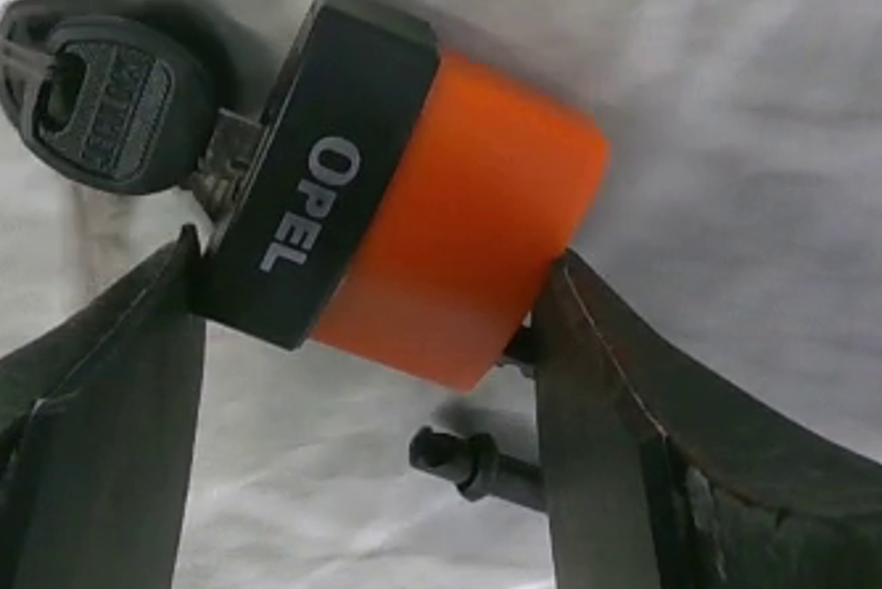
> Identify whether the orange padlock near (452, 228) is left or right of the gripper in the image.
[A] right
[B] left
[A] right
